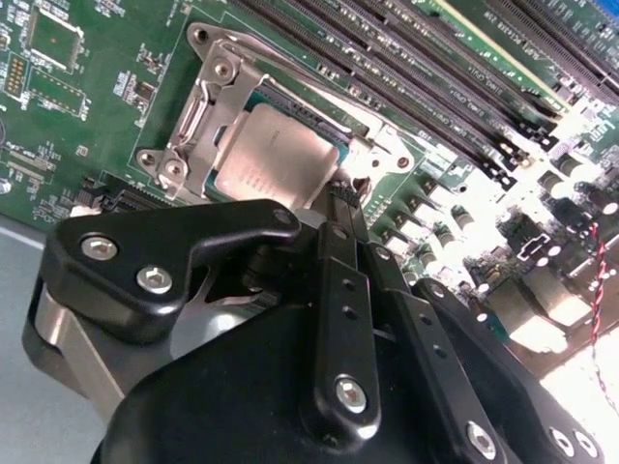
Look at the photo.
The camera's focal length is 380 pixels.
What distance separates the cpu at 276,156 from the camera? [centimeters] Digits only.
15.5
How far into the scene is point 577,259, counting from the camera? [centimeters] Digits only.
18.1
Say whether point 436,404 is located less than 3 cm from the camera that shot this.
Nope.
Point 140,168 — depth? [centimeters] Digits only.
16.7
Say which is nearer to the lens: point 164,195 or point 373,389.
point 373,389
what depth is point 546,426 at
[centimeters] Digits only.
8.0
Distance, the cpu at 276,156 to point 546,426? [centimeters] Digits only.
12.1
